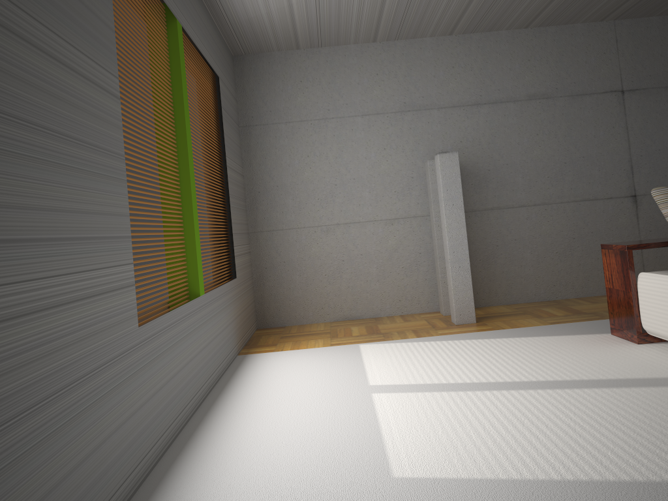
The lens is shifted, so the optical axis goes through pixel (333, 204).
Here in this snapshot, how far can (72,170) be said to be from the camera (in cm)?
212

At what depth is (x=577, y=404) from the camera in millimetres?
3018

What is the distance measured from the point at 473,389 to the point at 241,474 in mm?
1544

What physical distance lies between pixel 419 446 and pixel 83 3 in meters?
2.42

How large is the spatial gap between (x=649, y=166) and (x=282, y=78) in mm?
4333

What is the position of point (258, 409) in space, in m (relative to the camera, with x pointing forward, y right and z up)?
(3.46, -0.46, -1.23)

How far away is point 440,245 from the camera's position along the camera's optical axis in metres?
6.21

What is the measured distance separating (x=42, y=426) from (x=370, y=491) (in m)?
1.22

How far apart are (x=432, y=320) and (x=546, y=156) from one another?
2.35m

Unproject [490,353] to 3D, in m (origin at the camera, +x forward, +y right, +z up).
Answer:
(4.32, 1.17, -1.11)

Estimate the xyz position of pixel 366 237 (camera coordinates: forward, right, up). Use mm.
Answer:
(6565, 368, -380)

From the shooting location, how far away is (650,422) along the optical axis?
268cm

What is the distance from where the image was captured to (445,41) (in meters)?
6.68

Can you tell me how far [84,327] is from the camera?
2.10 metres

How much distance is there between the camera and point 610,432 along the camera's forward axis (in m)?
2.60

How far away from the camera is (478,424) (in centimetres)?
286

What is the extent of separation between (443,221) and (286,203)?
1867 mm

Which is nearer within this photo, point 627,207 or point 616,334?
point 616,334

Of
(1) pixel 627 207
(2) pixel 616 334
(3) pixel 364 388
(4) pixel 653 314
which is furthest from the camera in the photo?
(1) pixel 627 207

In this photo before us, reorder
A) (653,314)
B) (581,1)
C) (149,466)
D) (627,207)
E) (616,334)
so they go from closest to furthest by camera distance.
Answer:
(149,466) < (653,314) < (616,334) < (581,1) < (627,207)

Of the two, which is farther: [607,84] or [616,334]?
[607,84]

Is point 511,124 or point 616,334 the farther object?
point 511,124

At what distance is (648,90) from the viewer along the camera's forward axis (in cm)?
666
